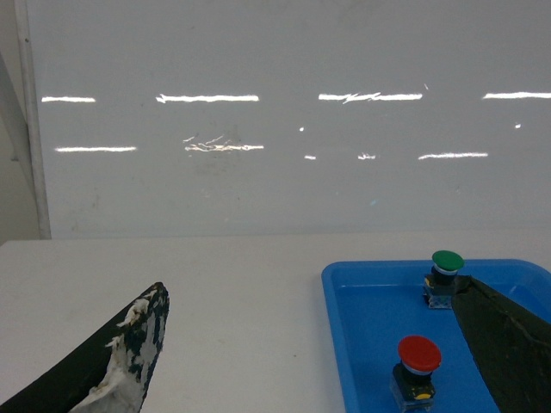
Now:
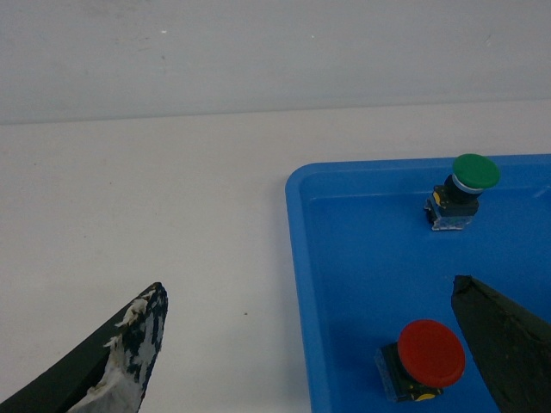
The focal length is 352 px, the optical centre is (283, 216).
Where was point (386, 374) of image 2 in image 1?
[397, 387]
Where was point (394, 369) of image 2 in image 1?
[401, 378]
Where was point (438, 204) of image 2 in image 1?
[428, 285]
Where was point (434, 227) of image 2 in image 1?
[430, 306]
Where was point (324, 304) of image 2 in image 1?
[351, 351]
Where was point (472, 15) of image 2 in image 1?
[443, 174]
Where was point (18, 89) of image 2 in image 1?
[142, 217]
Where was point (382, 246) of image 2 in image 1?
[393, 317]
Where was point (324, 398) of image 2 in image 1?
[353, 396]
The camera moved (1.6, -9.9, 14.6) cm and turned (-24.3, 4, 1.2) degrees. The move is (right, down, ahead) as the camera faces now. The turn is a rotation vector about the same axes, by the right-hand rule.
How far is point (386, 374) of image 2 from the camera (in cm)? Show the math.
Same point in image 1: (397, 387)
Lens distortion: small
Without the rotation = (397, 387) rotated by (24.3, -4, -1.2) degrees = (362, 223)
Shift in y = 223 - 374 = -151 px
Pixels from centre = 223 - 216 = 7 px
Depth = (focal length × move down - pixels from centre × move ahead) / shift = (352 × (-9.9) - 7 × 14.6) / (-151) = (-3484.8 - 102.2) / (-151) = -3587 / (-151) = 23.8 cm
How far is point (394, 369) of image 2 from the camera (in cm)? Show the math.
Same point in image 1: (401, 378)
Lens distortion: small
Without the rotation = (401, 378) rotated by (24.3, -4, -1.2) degrees = (366, 215)
Shift in y = 215 - 369 = -154 px
Pixels from centre = 215 - 216 = -1 px
Depth = (focal length × move down - pixels from centre × move ahead) / shift = (352 × (-9.9) - (-1) × 14.6) / (-154) = (-3484.8 - (-14.6)) / (-154) = -3470.2 / (-154) = 22.5 cm
